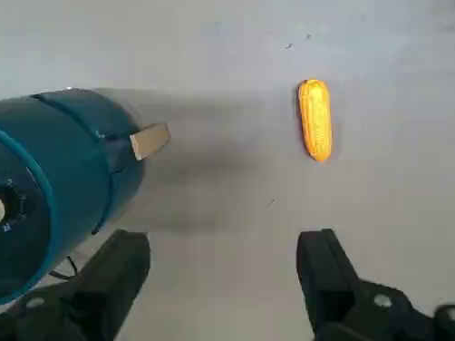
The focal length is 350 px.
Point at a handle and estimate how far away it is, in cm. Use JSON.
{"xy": [149, 140], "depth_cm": 51.5}
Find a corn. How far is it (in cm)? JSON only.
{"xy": [315, 121], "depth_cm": 55.1}
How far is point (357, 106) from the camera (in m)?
0.58
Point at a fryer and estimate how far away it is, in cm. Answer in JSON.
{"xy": [31, 188], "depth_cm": 34.4}
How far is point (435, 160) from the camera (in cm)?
59.5
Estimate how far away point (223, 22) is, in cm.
56.5
